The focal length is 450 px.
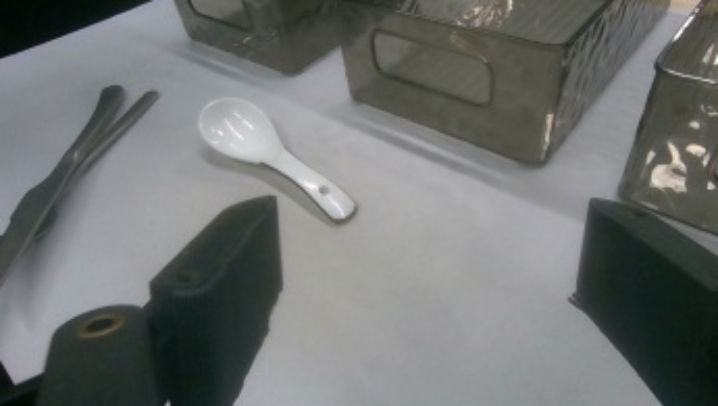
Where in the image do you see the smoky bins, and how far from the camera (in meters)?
(488,38), 0.220 meters

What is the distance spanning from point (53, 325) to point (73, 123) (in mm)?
192

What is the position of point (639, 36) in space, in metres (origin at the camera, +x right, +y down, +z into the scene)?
(0.210, -0.124, 0.320)

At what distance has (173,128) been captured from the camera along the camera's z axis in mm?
336

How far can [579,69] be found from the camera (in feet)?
0.767

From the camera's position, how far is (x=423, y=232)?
236 millimetres

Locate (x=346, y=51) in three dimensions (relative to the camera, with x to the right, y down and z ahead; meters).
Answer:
(-0.008, -0.101, 0.301)

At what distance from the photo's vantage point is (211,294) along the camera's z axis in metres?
0.066

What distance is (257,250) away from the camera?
0.276 ft

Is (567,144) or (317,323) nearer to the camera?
(317,323)

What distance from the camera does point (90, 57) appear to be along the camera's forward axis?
440 mm

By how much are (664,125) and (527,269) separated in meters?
0.089

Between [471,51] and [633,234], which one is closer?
[633,234]

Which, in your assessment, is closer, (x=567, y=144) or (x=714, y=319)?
(x=714, y=319)

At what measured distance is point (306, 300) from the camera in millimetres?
217

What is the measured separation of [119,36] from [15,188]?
22.6 centimetres

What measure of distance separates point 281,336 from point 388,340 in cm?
4.8

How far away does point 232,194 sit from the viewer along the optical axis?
27.7cm
